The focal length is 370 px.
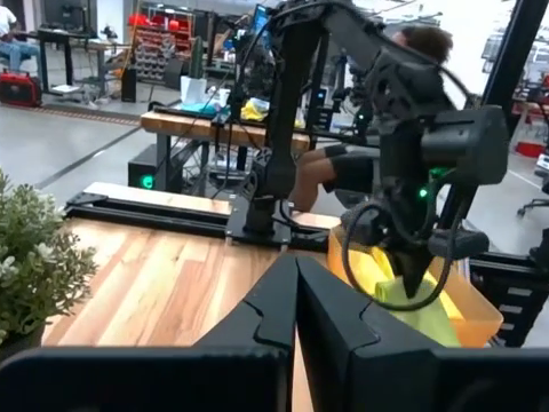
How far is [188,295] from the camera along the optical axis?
554mm

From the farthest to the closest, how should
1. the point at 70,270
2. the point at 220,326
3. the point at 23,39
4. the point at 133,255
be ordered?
1. the point at 23,39
2. the point at 133,255
3. the point at 70,270
4. the point at 220,326

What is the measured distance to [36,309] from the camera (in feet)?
1.067

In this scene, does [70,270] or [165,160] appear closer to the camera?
[70,270]

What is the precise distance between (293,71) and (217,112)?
1.351 meters

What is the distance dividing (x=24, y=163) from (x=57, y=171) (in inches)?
14.89

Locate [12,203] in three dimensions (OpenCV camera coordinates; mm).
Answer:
(-234, -3, 322)

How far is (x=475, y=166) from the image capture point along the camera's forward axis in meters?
0.366

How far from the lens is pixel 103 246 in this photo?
25.26 inches

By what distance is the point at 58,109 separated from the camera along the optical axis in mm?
5062

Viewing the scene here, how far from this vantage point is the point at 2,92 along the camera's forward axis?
4759 millimetres

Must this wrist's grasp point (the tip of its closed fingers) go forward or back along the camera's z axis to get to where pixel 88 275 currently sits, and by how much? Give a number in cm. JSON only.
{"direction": "forward", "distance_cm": 25.6}

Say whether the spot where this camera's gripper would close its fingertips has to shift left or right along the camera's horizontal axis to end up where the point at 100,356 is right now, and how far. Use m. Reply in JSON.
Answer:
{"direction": "left", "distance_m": 0.024}

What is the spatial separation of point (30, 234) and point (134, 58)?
16.547 ft

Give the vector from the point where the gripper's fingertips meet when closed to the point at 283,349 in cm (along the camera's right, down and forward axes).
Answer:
(-0.6, 0.2, -5.3)

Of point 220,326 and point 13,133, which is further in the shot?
point 13,133

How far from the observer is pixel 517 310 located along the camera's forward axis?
0.770 m

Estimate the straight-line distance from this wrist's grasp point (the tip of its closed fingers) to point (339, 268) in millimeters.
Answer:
529

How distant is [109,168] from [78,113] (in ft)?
7.450

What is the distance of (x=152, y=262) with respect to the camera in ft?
2.035

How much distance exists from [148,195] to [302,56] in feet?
1.607

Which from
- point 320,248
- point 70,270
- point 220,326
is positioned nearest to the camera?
point 220,326

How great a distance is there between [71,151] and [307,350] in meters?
4.178

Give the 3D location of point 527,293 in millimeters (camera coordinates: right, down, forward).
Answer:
(513, 177, 752)

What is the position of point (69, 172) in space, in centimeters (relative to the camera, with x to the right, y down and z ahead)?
(-179.8, -29.6, 319.3)

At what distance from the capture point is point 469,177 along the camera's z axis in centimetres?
37.3

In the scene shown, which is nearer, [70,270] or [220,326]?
[220,326]
